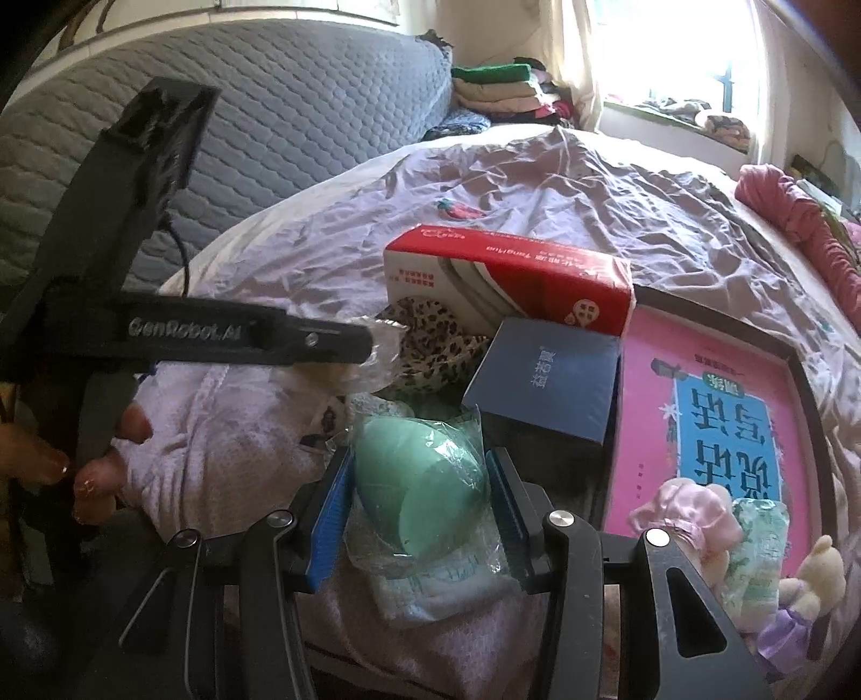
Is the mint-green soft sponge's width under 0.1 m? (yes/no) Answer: yes
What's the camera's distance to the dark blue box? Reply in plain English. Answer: 0.165 m, roughly.
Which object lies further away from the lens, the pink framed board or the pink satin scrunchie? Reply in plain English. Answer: Farther: the pink framed board
